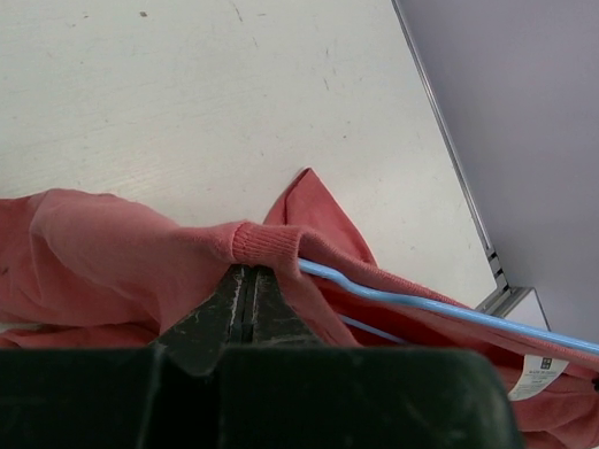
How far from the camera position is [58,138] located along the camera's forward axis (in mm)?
366

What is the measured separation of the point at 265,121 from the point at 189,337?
434 millimetres

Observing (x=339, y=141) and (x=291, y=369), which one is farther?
(x=339, y=141)

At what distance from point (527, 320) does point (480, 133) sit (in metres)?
0.31

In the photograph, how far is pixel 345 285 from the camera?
154mm

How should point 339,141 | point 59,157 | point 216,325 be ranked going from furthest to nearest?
point 339,141 > point 59,157 > point 216,325

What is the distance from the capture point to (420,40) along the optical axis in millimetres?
723

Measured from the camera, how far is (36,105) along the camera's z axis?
358 mm

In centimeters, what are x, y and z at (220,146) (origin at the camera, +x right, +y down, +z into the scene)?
(-8.1, -8.0, 45.8)

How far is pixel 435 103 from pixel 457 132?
0.06m

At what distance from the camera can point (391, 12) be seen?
65.9cm

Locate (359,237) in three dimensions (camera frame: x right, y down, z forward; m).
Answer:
(0.069, 0.015, 0.536)

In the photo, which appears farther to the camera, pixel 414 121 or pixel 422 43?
pixel 422 43

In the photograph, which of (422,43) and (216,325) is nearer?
(216,325)

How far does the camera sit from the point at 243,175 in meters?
0.47

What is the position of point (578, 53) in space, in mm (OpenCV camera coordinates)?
(355, -218, 592)

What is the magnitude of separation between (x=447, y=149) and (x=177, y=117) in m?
0.44

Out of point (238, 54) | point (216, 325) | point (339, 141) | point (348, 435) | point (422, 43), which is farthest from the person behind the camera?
point (422, 43)

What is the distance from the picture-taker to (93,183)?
37.9 cm

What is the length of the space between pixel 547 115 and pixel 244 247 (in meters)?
0.64

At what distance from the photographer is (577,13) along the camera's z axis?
0.58 m

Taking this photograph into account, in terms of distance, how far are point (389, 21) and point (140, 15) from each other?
1.223 ft

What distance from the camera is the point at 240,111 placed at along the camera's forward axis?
479 millimetres
